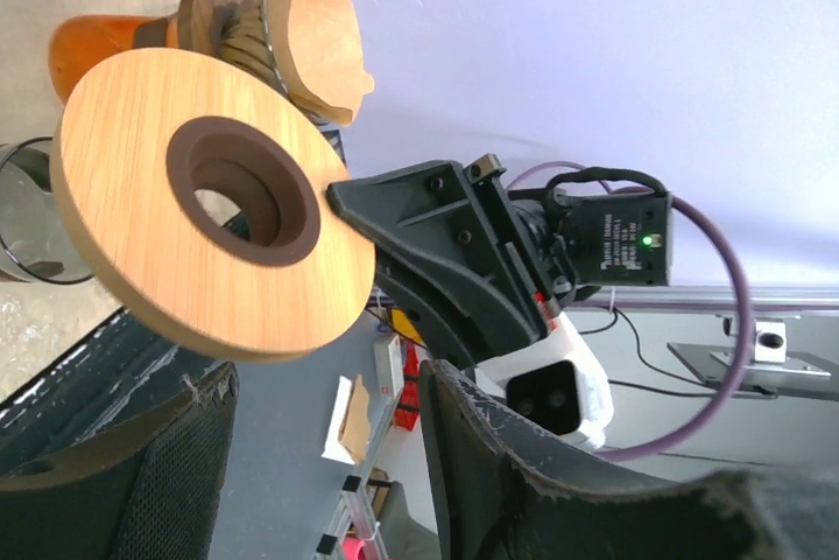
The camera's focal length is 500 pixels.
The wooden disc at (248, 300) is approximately 111 millimeters in width.
